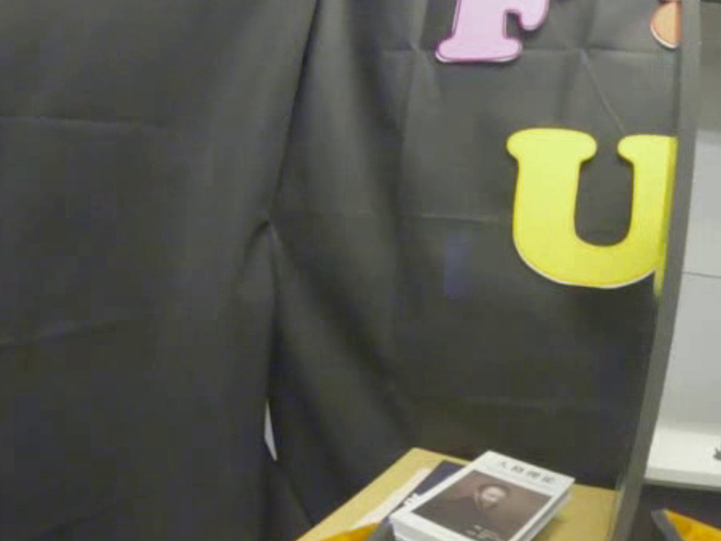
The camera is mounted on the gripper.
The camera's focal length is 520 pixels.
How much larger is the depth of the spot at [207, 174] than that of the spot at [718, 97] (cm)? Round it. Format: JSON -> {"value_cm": 46}
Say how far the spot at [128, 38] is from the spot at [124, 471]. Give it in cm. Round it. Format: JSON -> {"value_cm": 92}
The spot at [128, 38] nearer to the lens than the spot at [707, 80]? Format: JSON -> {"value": false}
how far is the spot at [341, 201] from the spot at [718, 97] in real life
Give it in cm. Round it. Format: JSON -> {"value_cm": 75}
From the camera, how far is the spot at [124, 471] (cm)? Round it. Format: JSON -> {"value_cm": 87}
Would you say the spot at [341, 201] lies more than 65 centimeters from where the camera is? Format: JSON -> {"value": true}
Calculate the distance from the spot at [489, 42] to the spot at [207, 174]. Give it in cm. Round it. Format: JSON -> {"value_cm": 65}
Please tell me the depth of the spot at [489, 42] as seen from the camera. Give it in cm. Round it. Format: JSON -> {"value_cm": 94}
